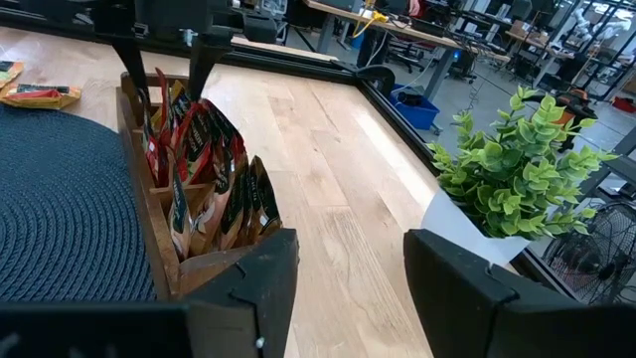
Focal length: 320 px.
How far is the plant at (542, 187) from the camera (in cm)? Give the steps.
True size: about 12.3 cm
Endpoints: (463, 113), (585, 228)
Apparent size = sqrt((585 - 463)^2 + (228 - 113)^2) = 168 px
Depth = focal length * true size / apparent size = 320 * 12.3 / 168 = 23.4 cm
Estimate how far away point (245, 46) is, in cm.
61.3
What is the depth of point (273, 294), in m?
0.070
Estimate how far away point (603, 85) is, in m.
4.159
